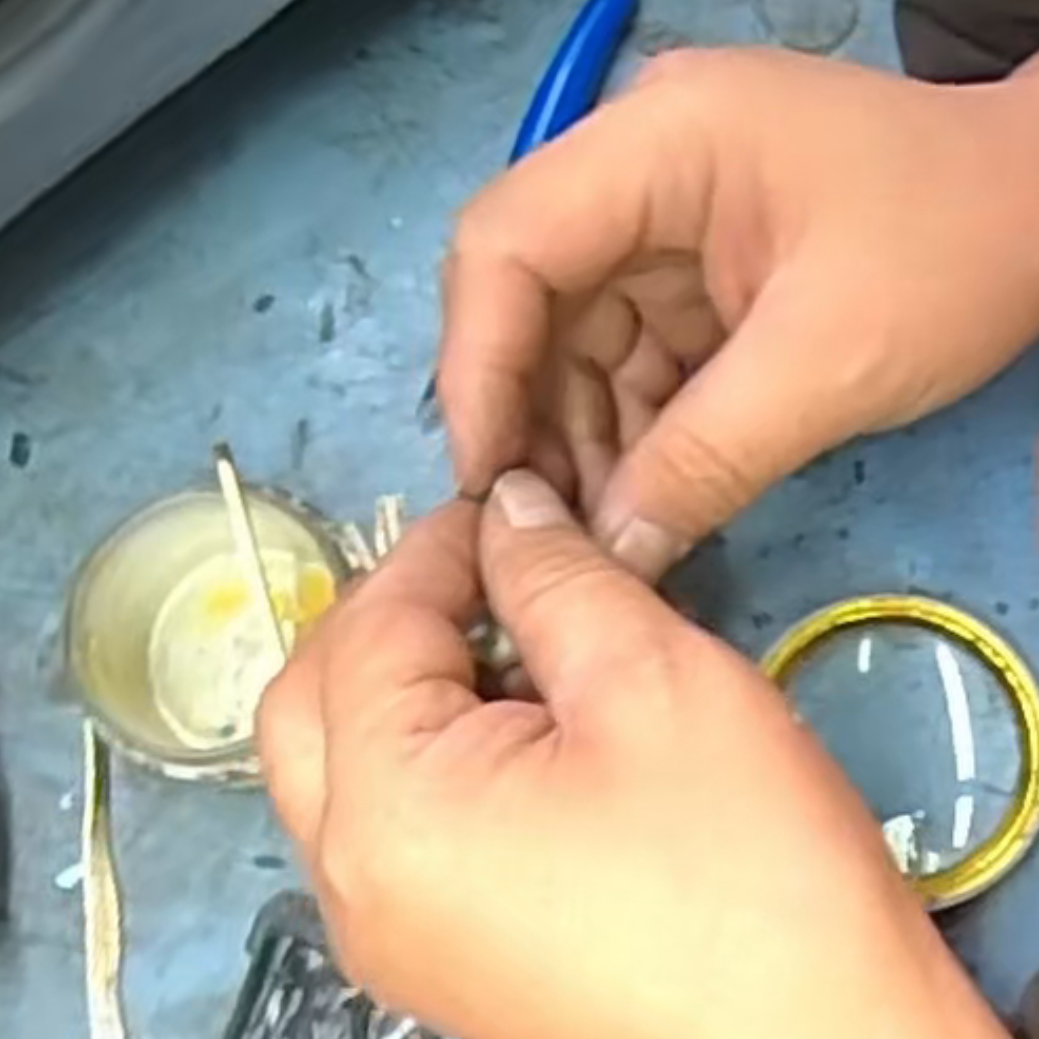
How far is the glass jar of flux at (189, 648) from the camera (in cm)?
32.2
